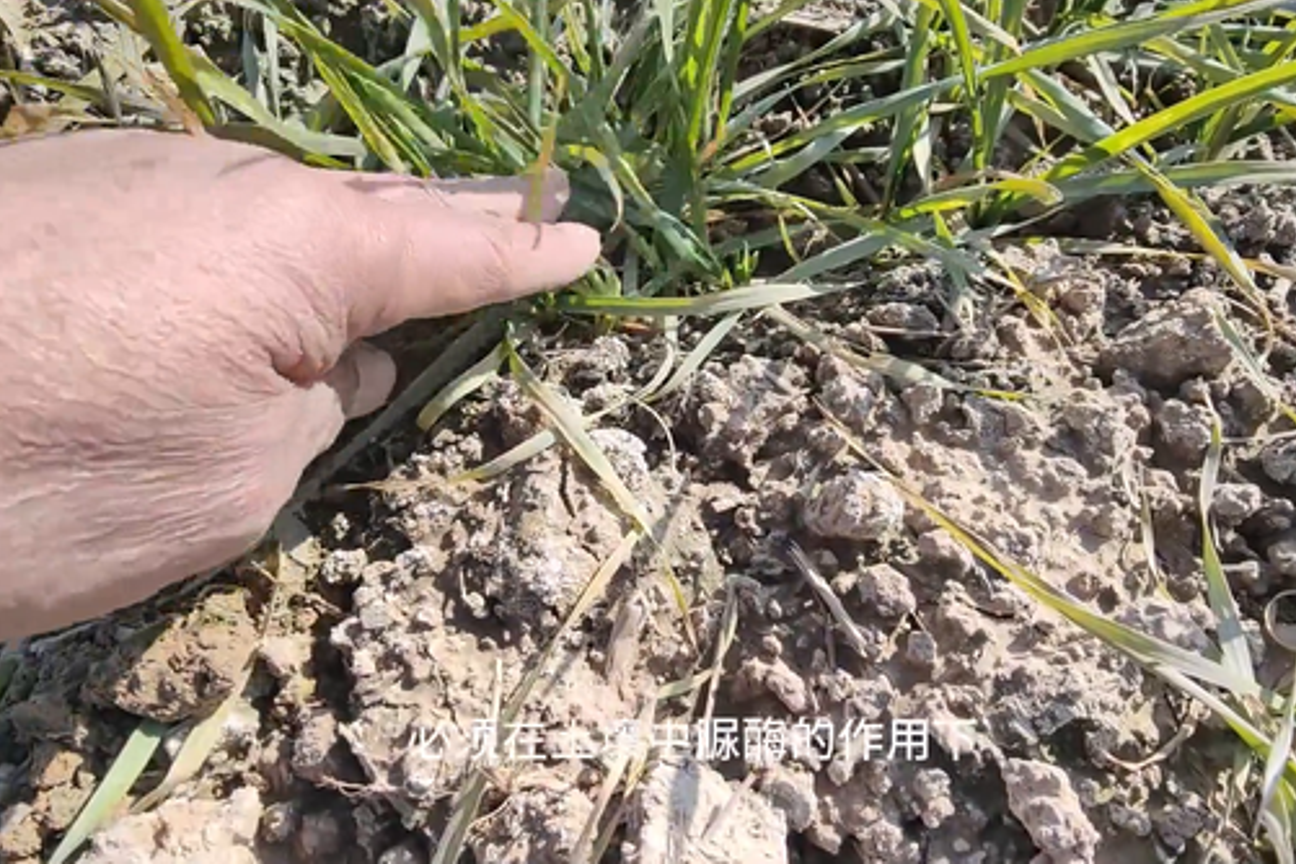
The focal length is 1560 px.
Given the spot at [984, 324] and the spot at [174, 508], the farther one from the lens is the spot at [984, 324].
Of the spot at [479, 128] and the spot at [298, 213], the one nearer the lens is the spot at [298, 213].
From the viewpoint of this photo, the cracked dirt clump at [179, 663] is 344 millimeters away.
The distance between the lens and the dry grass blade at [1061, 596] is 326 millimeters.
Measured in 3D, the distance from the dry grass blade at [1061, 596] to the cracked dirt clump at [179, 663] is 192 millimeters.
